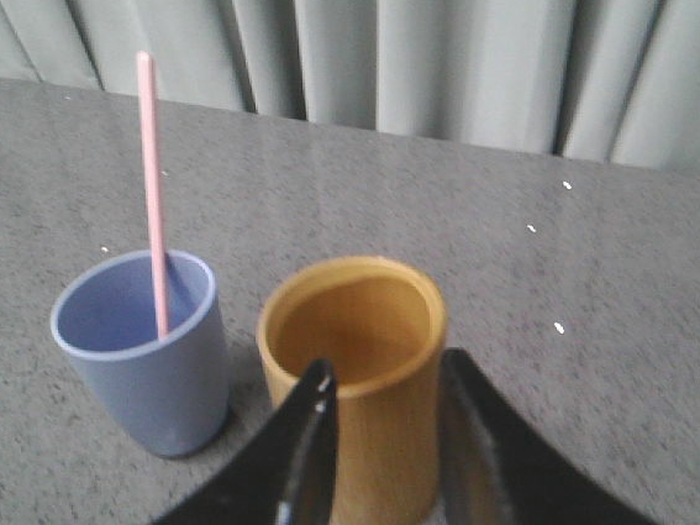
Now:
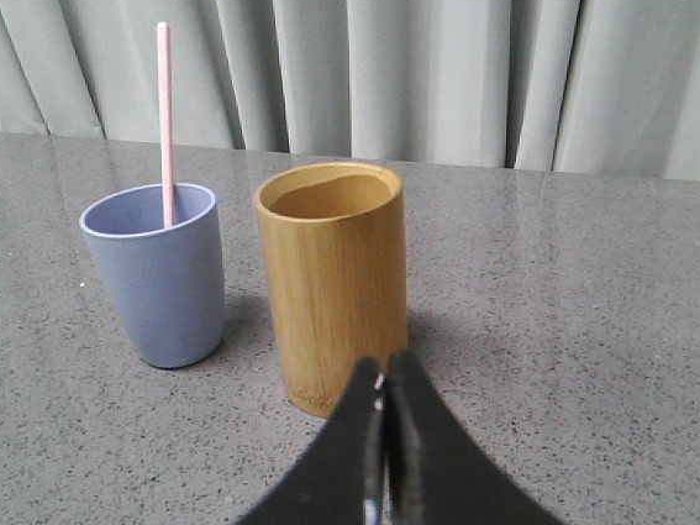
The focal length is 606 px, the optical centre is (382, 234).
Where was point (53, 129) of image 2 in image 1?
[45, 76]
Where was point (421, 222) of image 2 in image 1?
[455, 239]
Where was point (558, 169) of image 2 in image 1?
[616, 160]
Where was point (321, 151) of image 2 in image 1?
[343, 120]
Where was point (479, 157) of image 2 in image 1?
[524, 139]
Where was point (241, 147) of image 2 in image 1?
[252, 109]
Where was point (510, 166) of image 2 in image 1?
[560, 152]
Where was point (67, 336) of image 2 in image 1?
[56, 399]
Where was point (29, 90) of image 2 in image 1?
[14, 33]
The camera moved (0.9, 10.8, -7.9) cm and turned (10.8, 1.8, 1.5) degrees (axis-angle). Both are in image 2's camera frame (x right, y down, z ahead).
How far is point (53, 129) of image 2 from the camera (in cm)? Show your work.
Match in image 1: (45, 76)
Lens distortion: small
With the camera's turn undone = (45, 76) rotated by (-10.8, -1.8, -1.5) degrees = (27, 201)
Shift in y = 201 − 129 = 72 px
Pixels from centre = 201 − 234 = -33 px
Depth = (focal length × move down − pixels from centre × move ahead) ÷ shift = (606 × 10.8 − (-33) × (-7.9)) ÷ 72 = (6544.8 − 260.7) ÷ 72 = 6284.1 ÷ 72 = 87.3 cm
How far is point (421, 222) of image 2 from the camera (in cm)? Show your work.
Match in image 1: (455, 239)
Lens distortion: small
With the camera's turn undone = (455, 239) rotated by (-10.8, -1.8, -1.5) degrees = (439, 353)
Shift in y = 353 − 222 = 131 px
Pixels from centre = 353 − 234 = 119 px
Depth = (focal length × move down − pixels from centre × move ahead) ÷ shift = (606 × 10.8 − 119 × (-7.9)) ÷ 131 = (6544.8 − (-940.1)) ÷ 131 = 7484.9 ÷ 131 = 57.1 cm
